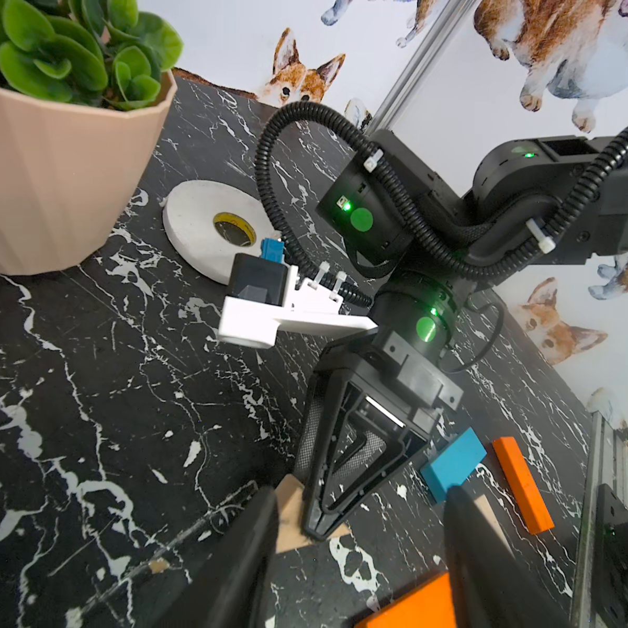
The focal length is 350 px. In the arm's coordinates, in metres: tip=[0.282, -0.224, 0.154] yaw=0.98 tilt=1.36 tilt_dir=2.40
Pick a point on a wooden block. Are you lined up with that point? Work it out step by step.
Wooden block: at (508, 452)
Going straight down, the gripper lands at: (191, 605)
Offset right in the picture: about 0.287 m
Offset up in the picture: about 0.150 m
Picture right, in the arm's axes = (cos(yaw), sin(yaw)) = (cos(0.98), sin(0.98)) = (0.557, 0.830)
Picture up, in the arm's axes = (-sin(yaw), cos(yaw)) = (-0.830, 0.557)
Move = offset right * picture right + offset up * picture up = 0.287 * (0.557, 0.830) + 0.150 * (-0.830, 0.557) = (0.035, 0.322) m
New position = tip + move = (0.282, -0.224) + (0.035, 0.322) = (0.317, 0.098) m
Distance to move = sqrt(0.035^2 + 0.322^2) = 0.324 m
Lined up (within 0.02 m)? 0.324 >= 0.02, so no
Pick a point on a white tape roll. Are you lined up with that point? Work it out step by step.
White tape roll: at (219, 225)
Going straight down, the gripper lands at: (191, 605)
Offset right in the picture: about -0.070 m, ignoring height (the point only appears right of the landing spot because of the viewpoint)
Offset up in the picture: about 0.259 m
Picture right, in the arm's axes = (cos(yaw), sin(yaw)) = (cos(0.98), sin(0.98)) = (0.557, 0.830)
Picture up, in the arm's axes = (-sin(yaw), cos(yaw)) = (-0.830, 0.557)
Move = offset right * picture right + offset up * picture up = -0.070 * (0.557, 0.830) + 0.259 * (-0.830, 0.557) = (-0.254, 0.086) m
New position = tip + move = (0.282, -0.224) + (-0.254, 0.086) = (0.028, -0.138) m
Distance to move = sqrt((-0.254)^2 + 0.086^2) = 0.268 m
Lined up (within 0.02 m)? 0.268 >= 0.02, so no
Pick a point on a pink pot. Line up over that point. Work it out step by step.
Pink pot: at (6, 175)
Going straight down, the gripper lands at: (191, 605)
Offset right in the picture: about -0.148 m
Offset up in the picture: about 0.111 m
Picture right, in the arm's axes = (cos(yaw), sin(yaw)) = (cos(0.98), sin(0.98)) = (0.557, 0.830)
Picture up, in the arm's axes = (-sin(yaw), cos(yaw)) = (-0.830, 0.557)
Move = offset right * picture right + offset up * picture up = -0.148 * (0.557, 0.830) + 0.111 * (-0.830, 0.557) = (-0.175, -0.061) m
New position = tip + move = (0.282, -0.224) + (-0.175, -0.061) = (0.107, -0.285) m
Distance to move = sqrt((-0.175)^2 + (-0.061)^2) = 0.185 m
Lined up to begin with (within 0.02 m)? 0.185 >= 0.02, so no
